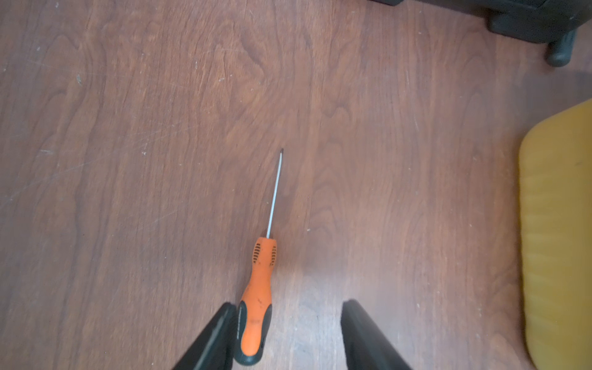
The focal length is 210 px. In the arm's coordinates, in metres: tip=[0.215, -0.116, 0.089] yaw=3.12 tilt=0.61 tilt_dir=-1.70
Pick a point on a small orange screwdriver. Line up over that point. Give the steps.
Small orange screwdriver: pixel (259, 288)
Spot straight below the gripper: (284, 268)
Offset right in the picture ≈ -0.019 m
Offset up in the picture ≈ -0.009 m
Picture right, in the arm's axes = (cos(yaw), sin(yaw)) = (cos(3.12), sin(3.12)) = (-1.000, 0.022)
Picture up, in the arm's axes = (-sin(yaw), cos(yaw)) = (-0.022, -1.000)
Move = offset right × picture right + offset up × picture up = -0.019 × (-1.000, 0.022) + (-0.009) × (-0.022, -1.000) = (0.019, 0.009) m
Goal = tip + move = (0.215, -0.116) + (0.019, 0.009) = (0.234, -0.107) m
Distance to move = √(0.019² + 0.009²) = 0.021 m
Lined up before the move (within 0.02 m)? 0.021 ≥ 0.02, so no
